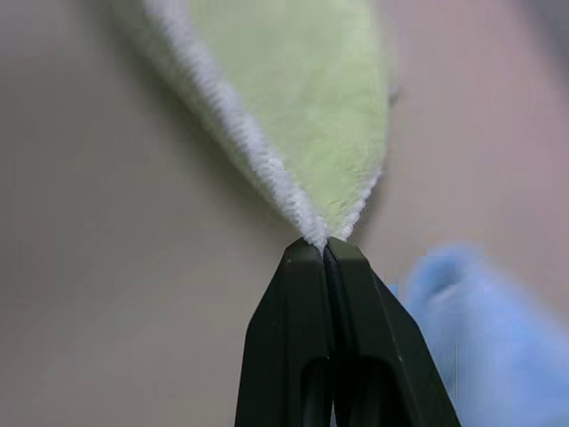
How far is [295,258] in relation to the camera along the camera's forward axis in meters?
0.078

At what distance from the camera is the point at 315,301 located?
66mm

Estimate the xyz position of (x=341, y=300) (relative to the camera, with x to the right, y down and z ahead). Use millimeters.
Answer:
(12, 17, 67)

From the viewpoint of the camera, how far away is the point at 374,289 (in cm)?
6.9

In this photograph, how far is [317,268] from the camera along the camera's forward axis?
0.075m

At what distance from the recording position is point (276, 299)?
6.9 cm

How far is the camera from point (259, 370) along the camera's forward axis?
58 mm

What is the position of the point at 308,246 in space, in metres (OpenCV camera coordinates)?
(0.007, 0.008, 0.086)

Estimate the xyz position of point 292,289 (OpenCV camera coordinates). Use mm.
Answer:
(2, 15, 68)

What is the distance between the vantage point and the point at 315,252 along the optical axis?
3.26 inches

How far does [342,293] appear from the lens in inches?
2.67

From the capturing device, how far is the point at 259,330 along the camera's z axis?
0.212 ft
